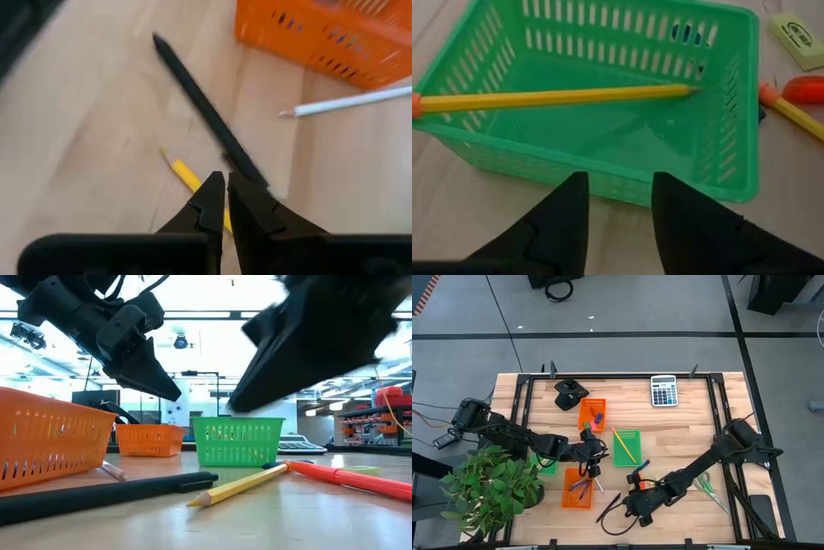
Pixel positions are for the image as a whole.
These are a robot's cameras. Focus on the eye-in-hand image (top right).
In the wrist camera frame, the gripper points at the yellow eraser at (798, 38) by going up.
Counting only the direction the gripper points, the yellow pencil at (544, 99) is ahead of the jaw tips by 0.088 m.
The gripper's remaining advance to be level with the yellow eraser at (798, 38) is 0.171 m.
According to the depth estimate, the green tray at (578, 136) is 0.221 m from the camera.
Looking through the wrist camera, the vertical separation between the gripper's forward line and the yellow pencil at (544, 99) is 0.004 m up.
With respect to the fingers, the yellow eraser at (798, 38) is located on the right.
